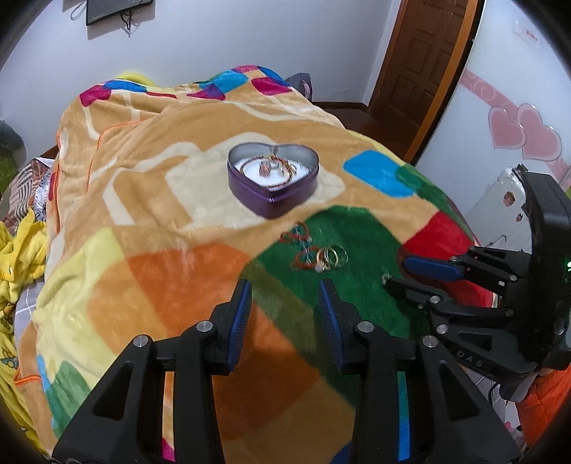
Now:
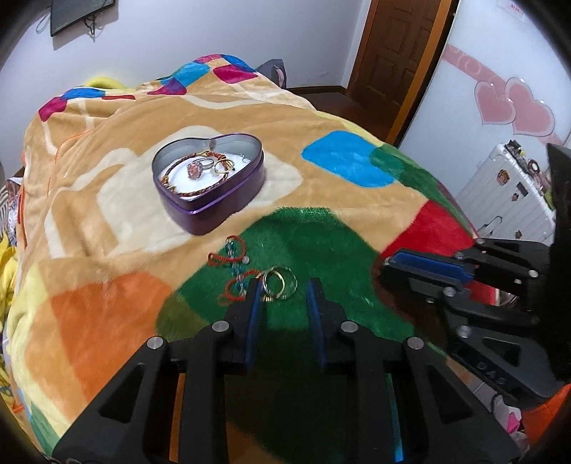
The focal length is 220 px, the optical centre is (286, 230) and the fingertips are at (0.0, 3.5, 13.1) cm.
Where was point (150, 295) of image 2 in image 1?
[231, 261]
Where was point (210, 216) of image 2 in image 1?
[280, 205]
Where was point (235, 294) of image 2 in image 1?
[304, 263]
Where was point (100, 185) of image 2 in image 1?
[165, 171]
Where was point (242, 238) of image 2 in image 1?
[305, 224]
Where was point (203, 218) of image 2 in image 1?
[275, 206]
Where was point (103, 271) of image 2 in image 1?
[182, 241]
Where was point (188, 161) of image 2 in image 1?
[258, 161]
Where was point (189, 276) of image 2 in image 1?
[265, 248]
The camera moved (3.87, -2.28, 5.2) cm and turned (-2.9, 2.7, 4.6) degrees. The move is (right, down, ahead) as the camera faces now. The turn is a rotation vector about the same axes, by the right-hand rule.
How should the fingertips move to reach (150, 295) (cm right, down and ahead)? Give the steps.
In image 1: (231, 261)
Lens distortion: too large to triangulate
Depth ≈ 12.2 cm
Right of the camera ≈ -9.0 cm
Down from the camera ≈ 4.4 cm
Offset = (right, down, depth) - fingertips = (-9.0, 4.4, 12.2) - (0.0, 3.5, 13.1) = (-9.0, 0.9, -0.9) cm
Between the fingers? no
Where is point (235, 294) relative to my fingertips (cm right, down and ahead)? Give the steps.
In image 1: (304, 263)
Lens distortion: small
With the camera's turn undone = (304, 263) rotated by (2.9, -2.7, -4.6) degrees = (296, 251)
Parallax in x = 296 - 235 = 61 px
Pixels from centre = 296 - 286 = 10 px
Depth = (focal length · move right - pixels from centre · move ahead) / parallax = (220 · 3.87 - 10 · 5.2) / 61 = (851.4 - 52) / 61 = 799.4 / 61 = 13.1 cm
Right of the camera ≈ -3.1 cm
Down from the camera ≈ 4.0 cm
Offset = (right, down, depth) - fingertips = (-3.1, 4.0, 13.1) - (0.0, 3.5, 13.1) = (-3.1, 0.5, 0.0) cm
Between the fingers? maybe
